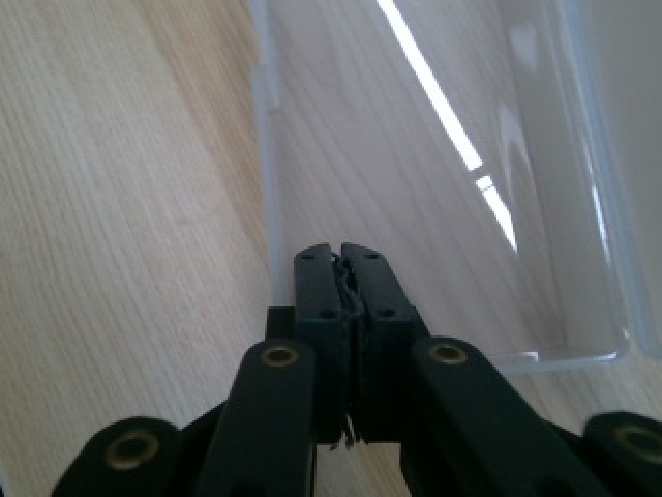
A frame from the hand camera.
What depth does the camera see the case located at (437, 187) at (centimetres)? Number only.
11.9

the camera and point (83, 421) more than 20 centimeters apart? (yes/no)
No.

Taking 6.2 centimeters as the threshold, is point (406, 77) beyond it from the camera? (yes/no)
Yes.

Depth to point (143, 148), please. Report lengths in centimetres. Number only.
11.9

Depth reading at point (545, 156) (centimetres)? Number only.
12.1

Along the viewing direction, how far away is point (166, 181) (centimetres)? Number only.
11.7

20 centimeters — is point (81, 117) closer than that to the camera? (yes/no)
Yes.

